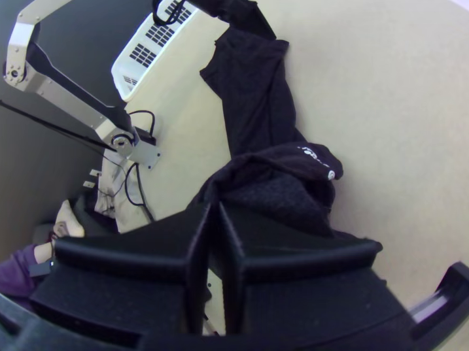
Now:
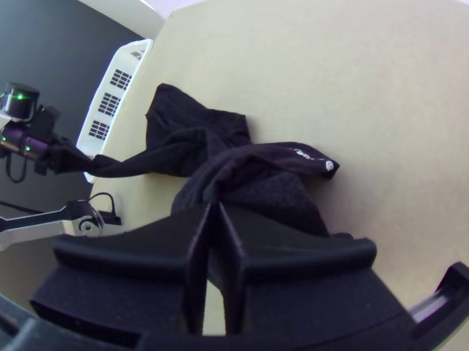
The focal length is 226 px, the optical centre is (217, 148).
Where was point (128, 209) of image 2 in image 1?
[168, 131]
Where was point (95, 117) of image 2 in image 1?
[141, 40]
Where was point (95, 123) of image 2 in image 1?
[138, 47]
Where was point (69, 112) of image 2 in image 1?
[109, 33]
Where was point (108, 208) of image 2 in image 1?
[146, 127]
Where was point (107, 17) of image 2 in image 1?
out of view
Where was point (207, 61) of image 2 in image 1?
[291, 11]
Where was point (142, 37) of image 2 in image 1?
out of view
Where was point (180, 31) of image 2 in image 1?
out of view
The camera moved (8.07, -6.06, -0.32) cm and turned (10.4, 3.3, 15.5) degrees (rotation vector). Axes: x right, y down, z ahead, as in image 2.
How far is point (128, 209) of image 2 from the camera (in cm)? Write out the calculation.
Same point in image 1: (168, 131)
Lens distortion: too large to triangulate
Depth by eye ~ 50.5 cm
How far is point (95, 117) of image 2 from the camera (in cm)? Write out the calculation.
Same point in image 1: (141, 40)
Lens distortion: too large to triangulate
Depth by eye ~ 98.0 cm
